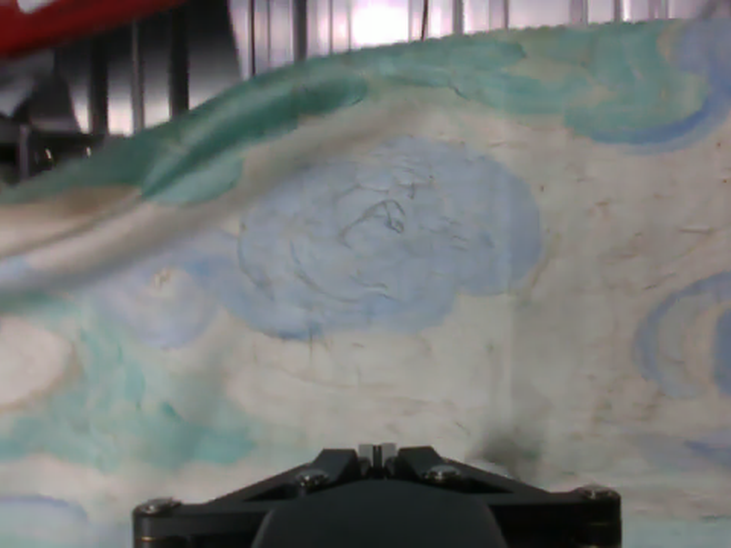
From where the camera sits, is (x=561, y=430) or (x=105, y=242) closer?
(x=105, y=242)

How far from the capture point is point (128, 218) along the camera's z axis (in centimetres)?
31.9

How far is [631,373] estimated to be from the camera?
34.9cm

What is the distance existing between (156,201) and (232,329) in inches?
2.81

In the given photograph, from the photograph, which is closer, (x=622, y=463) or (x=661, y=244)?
(x=661, y=244)

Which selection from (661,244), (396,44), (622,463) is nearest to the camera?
(396,44)

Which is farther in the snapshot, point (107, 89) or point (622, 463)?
point (622, 463)

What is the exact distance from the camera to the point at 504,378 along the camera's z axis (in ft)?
1.143

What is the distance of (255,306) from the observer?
33.9cm

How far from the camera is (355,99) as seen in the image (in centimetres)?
31.7

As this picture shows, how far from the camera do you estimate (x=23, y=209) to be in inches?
12.48

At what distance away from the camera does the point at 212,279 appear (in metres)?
0.335

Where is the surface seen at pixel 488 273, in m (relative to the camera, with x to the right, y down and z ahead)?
(0.061, 0.000, 0.337)

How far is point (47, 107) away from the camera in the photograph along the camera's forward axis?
32.0 cm

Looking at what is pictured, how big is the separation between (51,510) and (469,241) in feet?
0.830

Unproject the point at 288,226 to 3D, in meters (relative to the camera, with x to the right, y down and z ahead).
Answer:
(-0.037, -0.023, 0.331)

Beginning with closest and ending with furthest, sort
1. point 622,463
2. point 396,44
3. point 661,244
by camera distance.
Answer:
point 396,44 < point 661,244 < point 622,463

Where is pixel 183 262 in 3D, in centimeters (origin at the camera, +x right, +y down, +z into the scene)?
(-8.7, -0.6, 33.4)

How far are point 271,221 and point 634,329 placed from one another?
18.9 centimetres

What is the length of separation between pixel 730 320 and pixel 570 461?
108 mm

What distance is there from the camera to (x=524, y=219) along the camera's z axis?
332 mm

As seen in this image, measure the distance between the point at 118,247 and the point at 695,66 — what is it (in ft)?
0.931

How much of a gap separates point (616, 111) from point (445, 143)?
0.270 ft
